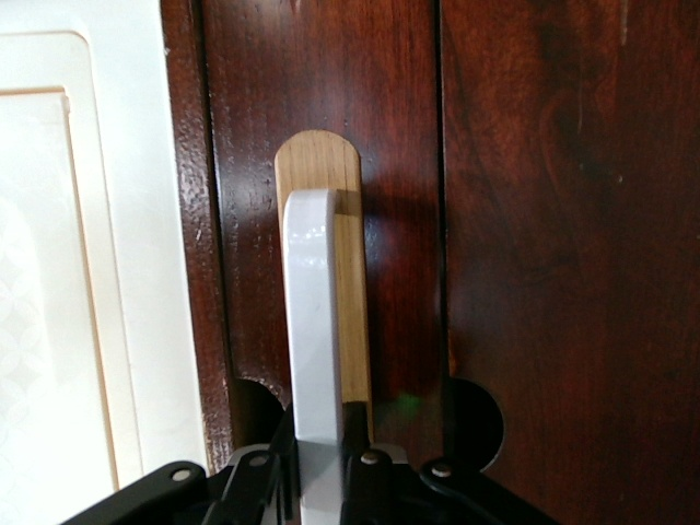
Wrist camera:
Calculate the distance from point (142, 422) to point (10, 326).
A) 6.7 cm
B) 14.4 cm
A)

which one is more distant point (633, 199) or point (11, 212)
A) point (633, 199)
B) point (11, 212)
B)

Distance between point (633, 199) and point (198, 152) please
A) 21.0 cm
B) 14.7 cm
B)

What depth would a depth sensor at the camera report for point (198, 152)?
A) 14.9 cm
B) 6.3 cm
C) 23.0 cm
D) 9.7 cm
A)

